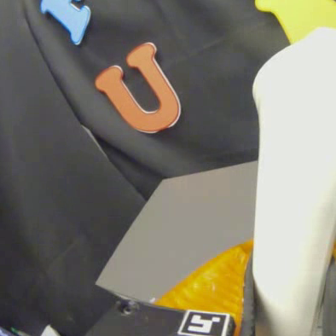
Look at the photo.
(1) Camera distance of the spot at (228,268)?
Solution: 116mm
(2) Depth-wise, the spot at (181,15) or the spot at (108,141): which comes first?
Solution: The spot at (181,15)
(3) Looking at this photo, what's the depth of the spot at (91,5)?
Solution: 708mm
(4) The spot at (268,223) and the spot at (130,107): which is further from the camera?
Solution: The spot at (130,107)
